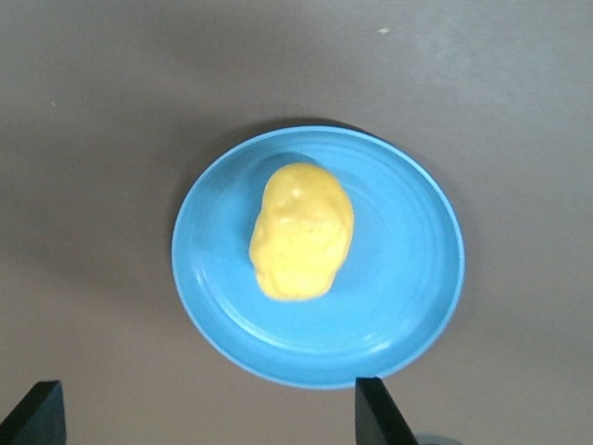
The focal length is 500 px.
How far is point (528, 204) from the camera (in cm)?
32.4
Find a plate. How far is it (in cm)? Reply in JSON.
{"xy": [388, 304], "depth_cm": 35.7}
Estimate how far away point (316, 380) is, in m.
0.372
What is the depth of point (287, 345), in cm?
37.7
